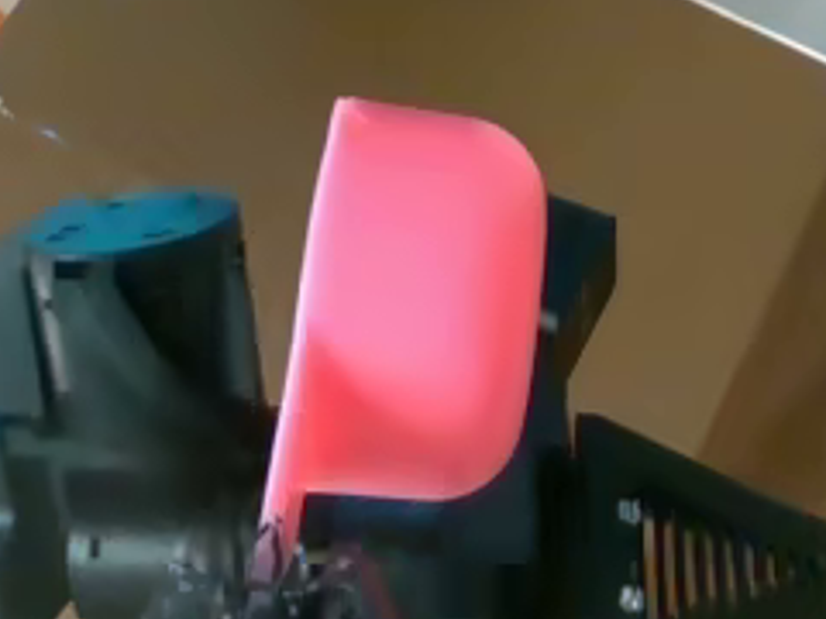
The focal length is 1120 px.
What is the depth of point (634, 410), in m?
1.002
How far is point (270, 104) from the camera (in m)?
1.082
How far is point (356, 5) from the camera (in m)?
1.096
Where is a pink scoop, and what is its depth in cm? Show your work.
Pixel: (400, 414)
Opposite edges: (388, 495), (450, 115)
Size in the image = √((450 − 388)² + (495 − 115)²) = 385 px
True size ≈ 3.9 cm
Distance from the camera = focal length × true size / size in the image = 1120 × 3.9 / 385 = 11.3 cm
